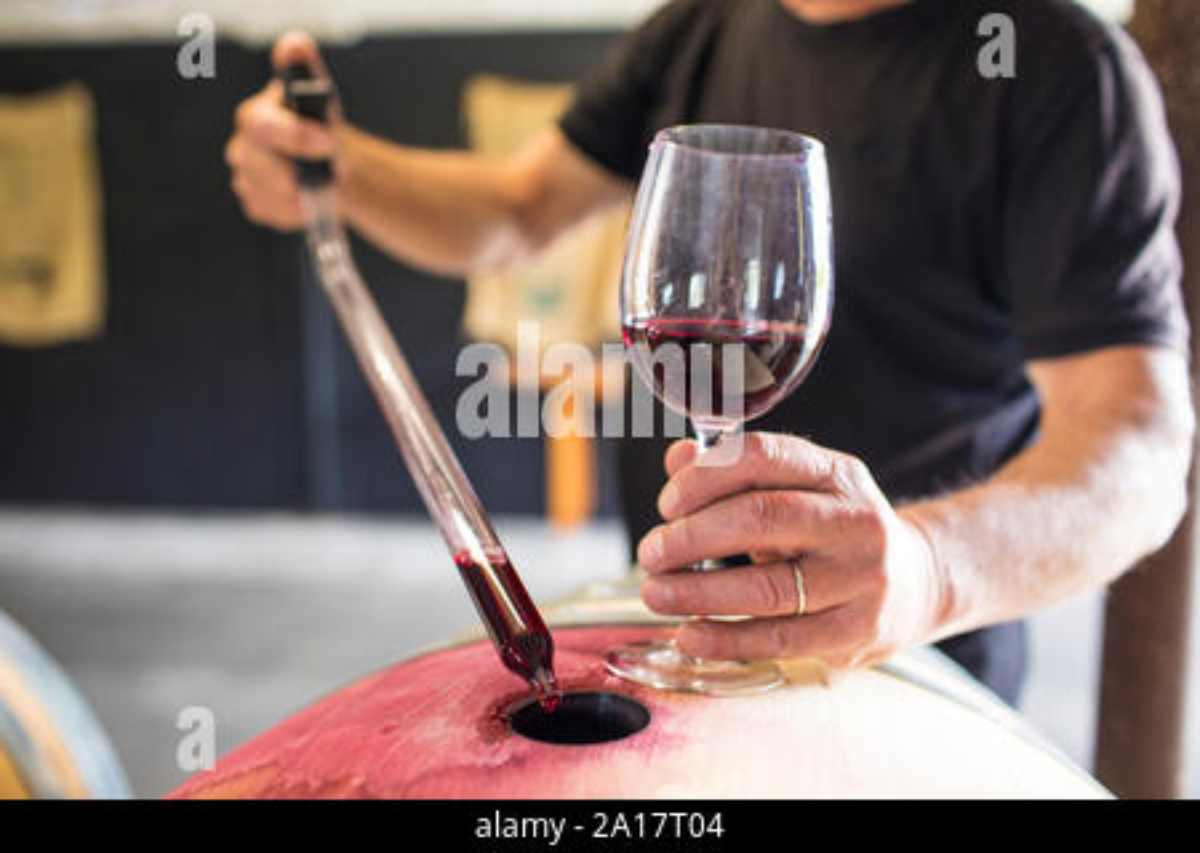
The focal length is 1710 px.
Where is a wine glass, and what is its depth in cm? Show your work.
Location: (724, 313)
Edges: (692, 691), (740, 126)
Size in the image = √((740 - 692)² + (691 - 126)²) = 567 px
Real size ≈ 20.5 cm
Distance = focal length × real size / size in the image = 1710 × 20.5 / 567 = 61.8 cm
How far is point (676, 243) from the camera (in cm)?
61.8
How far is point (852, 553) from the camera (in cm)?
61.2
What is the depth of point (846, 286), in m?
0.91
